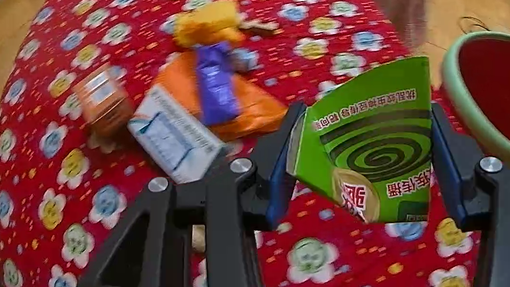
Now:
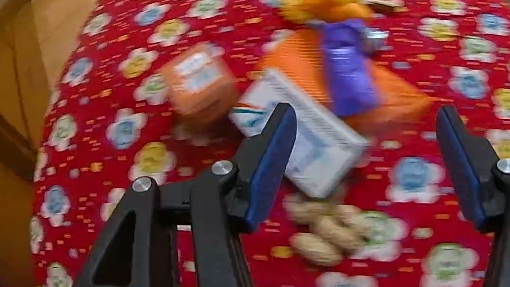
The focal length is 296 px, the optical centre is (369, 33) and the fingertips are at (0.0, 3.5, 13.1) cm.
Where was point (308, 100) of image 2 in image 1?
[181, 111]
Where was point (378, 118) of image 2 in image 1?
[244, 127]
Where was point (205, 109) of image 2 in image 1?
[102, 119]
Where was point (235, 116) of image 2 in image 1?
[131, 126]
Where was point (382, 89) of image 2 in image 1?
[246, 102]
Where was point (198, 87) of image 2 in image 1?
[100, 100]
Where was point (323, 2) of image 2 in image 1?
[202, 28]
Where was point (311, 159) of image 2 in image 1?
[184, 160]
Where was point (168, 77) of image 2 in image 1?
[81, 95]
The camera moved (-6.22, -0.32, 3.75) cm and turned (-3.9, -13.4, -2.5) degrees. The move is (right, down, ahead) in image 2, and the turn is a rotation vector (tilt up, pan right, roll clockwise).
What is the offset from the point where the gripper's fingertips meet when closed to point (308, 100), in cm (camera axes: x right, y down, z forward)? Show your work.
In image 1: (181, 111)
Lens distortion: too large to triangulate
Depth by eye: about 19.2 cm
Right of the camera: about -4.1 cm
Down from the camera: about 4.5 cm
Offset = (right, down, depth) - fingertips = (-4.1, 4.5, 19.2) - (0.0, 3.5, 13.1) = (-4.1, 1.0, 6.1) cm
Is that point where the fingertips would close? no
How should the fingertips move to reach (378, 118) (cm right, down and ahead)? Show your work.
In image 1: (244, 127)
Lens distortion: too large to triangulate
Depth by eye: about 21.7 cm
Right of the camera: about 0.6 cm
Down from the camera: about 6.4 cm
Offset = (right, down, depth) - fingertips = (0.6, 6.4, 21.7) - (0.0, 3.5, 13.1) = (0.6, 2.9, 8.6) cm
Is that point where the fingertips would close? no
